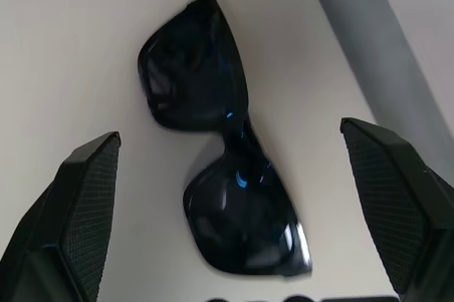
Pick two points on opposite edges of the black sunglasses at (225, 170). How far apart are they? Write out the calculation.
True span ≈ 12.8 cm
Edges: (170, 20), (263, 274)
Span in pixels = √((263 − 170)² + (274 − 20)²) = 270 px
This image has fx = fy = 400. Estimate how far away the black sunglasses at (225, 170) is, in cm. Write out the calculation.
Distance from the camera = focal length × true span / span in pixels = 400 × 12.8 / 270 = 19.0 cm
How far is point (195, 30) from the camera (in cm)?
19.2
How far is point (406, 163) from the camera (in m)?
0.091
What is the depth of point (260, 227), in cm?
17.8
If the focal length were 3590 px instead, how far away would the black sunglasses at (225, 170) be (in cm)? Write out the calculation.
Distance from the camera = focal length × true span / span in pixels = 3590 × 12.8 / 270 = 170.2 cm
